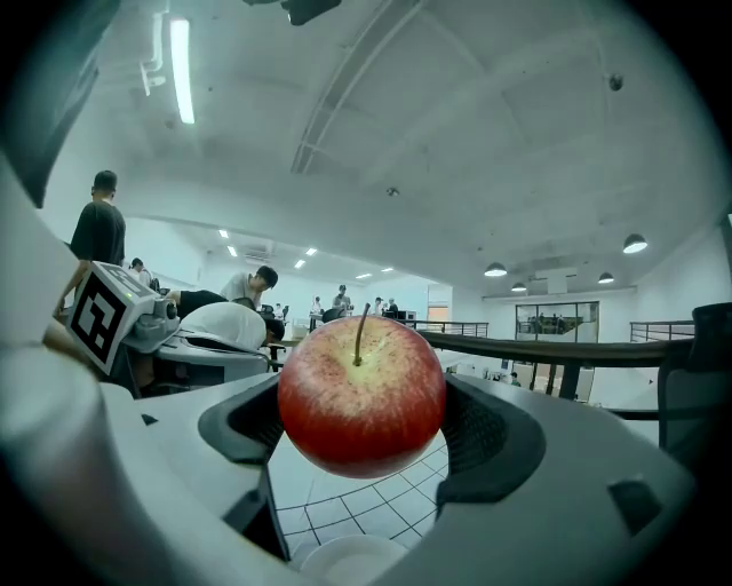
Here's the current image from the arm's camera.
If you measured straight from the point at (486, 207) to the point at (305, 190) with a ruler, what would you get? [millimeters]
3500 mm
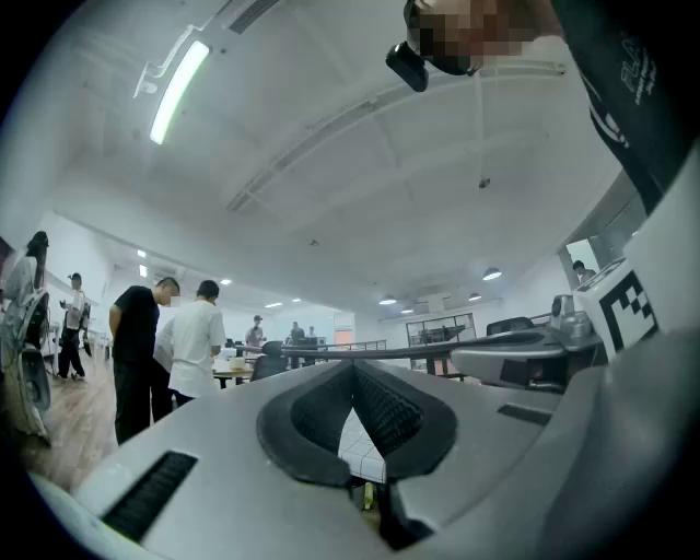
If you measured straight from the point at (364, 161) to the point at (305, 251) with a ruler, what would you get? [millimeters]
2579 mm
